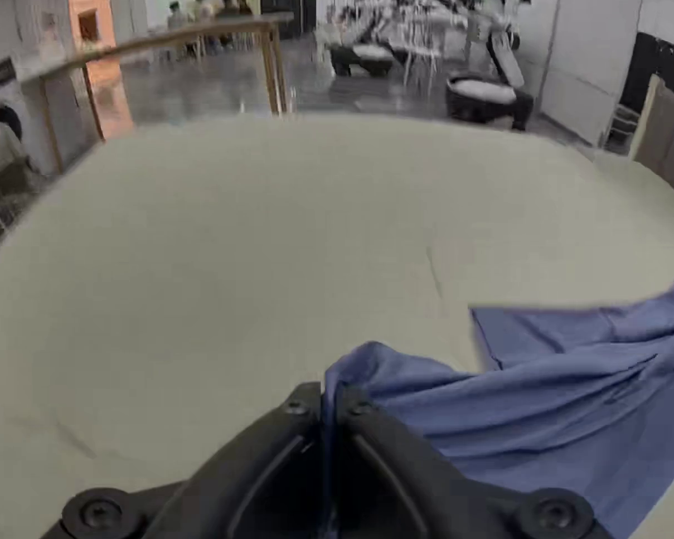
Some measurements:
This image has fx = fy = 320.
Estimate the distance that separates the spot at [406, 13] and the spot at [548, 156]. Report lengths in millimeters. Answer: 4212
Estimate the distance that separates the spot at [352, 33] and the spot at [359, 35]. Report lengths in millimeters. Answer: 84
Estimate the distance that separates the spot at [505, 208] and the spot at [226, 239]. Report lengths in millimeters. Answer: 493
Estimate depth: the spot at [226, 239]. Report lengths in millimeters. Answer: 449
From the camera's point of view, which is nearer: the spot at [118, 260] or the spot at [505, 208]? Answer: spot at [118, 260]
